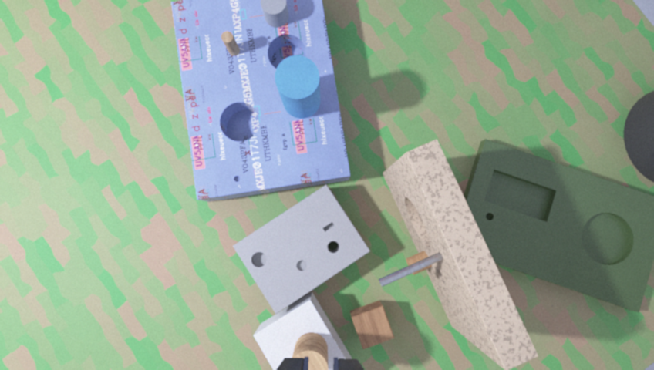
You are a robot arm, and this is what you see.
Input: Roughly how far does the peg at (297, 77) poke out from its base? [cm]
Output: 6.9 cm.
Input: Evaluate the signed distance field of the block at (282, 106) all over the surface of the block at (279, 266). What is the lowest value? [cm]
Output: 0.5 cm.
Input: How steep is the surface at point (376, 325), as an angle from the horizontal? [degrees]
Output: 0 deg.
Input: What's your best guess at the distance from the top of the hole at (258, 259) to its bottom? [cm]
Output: 1.0 cm.
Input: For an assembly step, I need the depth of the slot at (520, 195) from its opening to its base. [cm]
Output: 1.0 cm.
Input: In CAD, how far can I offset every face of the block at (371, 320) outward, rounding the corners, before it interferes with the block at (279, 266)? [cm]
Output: 4.5 cm.
